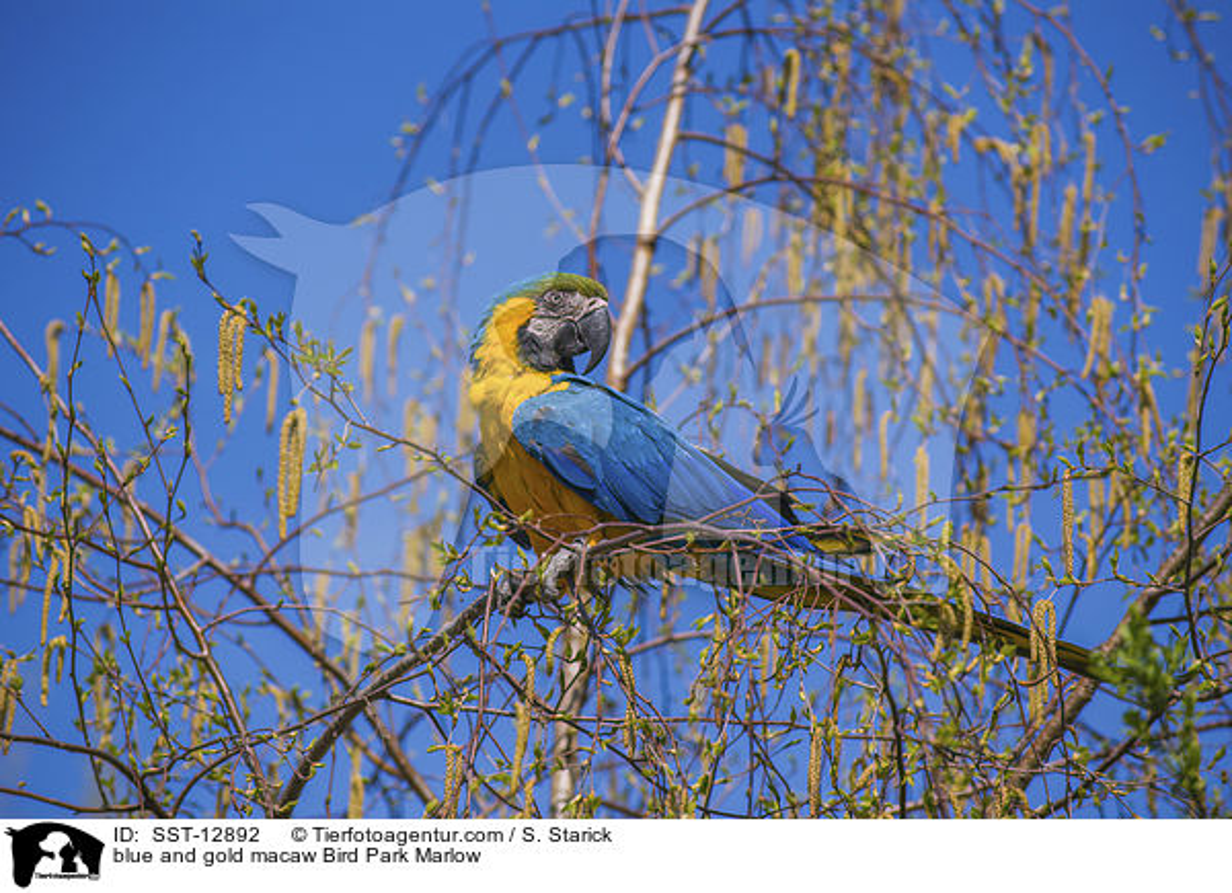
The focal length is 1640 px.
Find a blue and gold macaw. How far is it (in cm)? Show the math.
Location: (643, 464)
Edge pixels: (471, 360), (1087, 674)
Span in pixels = sqrt((1087 - 471)^2 + (674 - 360)^2) = 691 px
Real span ≈ 69.0 cm
Depth = focal length * real span / span in pixels = 1640 * 69.0 / 691 = 163.8 cm
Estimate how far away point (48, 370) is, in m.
1.624
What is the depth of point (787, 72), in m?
1.886
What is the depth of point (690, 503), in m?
1.607
